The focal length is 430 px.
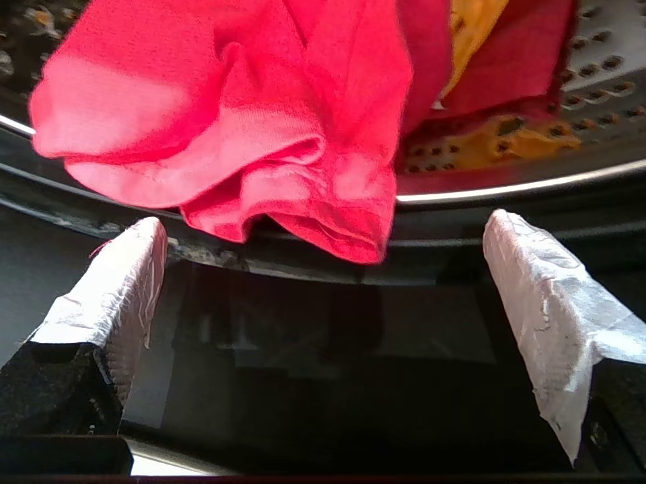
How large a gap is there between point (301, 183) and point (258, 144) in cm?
1.6

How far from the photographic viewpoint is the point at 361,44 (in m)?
0.126

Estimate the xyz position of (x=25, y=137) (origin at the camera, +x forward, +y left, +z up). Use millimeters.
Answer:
(152, 110, 39)

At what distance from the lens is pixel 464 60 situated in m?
0.249

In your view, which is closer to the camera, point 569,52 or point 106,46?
point 106,46

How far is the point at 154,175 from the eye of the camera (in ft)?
0.447

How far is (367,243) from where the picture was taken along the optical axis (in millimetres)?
126

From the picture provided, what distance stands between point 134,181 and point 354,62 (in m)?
0.078

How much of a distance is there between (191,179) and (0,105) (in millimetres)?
87

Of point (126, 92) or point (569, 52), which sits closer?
point (126, 92)

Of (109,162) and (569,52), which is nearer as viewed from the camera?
(109,162)

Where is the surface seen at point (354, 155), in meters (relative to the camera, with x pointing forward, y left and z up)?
(0.127, -0.009, 0.025)

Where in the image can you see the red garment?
(235, 134)

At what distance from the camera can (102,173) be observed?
0.448 ft

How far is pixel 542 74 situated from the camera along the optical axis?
24.6 centimetres

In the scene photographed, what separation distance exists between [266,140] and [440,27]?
0.074m

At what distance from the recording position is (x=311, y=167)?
123 mm

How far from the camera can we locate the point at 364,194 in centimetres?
12.8
